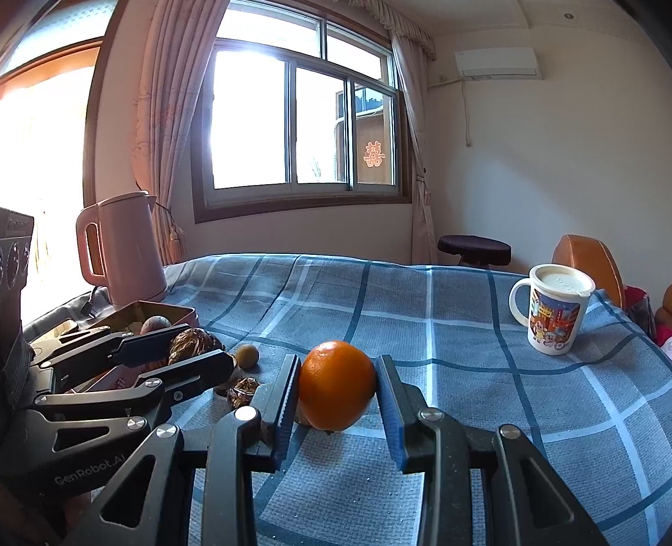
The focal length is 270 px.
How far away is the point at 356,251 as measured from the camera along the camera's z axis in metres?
1.977

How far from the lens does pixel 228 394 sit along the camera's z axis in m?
0.202

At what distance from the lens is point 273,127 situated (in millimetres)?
1426

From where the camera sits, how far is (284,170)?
1.545m

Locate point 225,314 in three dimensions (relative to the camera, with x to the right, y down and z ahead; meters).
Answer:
(-0.177, 0.065, 0.402)

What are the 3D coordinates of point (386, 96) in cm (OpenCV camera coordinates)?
(44.5, -157.7, 199.5)

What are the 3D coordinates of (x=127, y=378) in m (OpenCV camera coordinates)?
(-0.207, 0.100, 0.191)

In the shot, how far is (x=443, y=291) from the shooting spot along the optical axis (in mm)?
387

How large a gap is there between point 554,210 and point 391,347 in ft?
7.441

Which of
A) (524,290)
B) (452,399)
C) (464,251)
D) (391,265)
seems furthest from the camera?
(464,251)

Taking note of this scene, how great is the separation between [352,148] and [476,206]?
1.249 meters

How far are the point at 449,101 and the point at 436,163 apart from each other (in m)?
0.670

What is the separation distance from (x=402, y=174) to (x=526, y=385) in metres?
2.280

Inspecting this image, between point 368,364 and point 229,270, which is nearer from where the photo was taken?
point 368,364

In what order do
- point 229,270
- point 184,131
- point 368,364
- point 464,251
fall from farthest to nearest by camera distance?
point 464,251
point 184,131
point 229,270
point 368,364

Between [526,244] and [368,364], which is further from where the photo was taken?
[526,244]

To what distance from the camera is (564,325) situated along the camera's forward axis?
23.5 centimetres

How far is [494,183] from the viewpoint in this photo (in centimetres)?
198.6

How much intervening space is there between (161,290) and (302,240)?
1180 mm

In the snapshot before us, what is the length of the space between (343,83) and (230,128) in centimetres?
100.2

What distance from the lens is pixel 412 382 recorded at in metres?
0.245

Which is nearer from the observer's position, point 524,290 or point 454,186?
point 524,290

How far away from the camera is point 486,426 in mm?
175
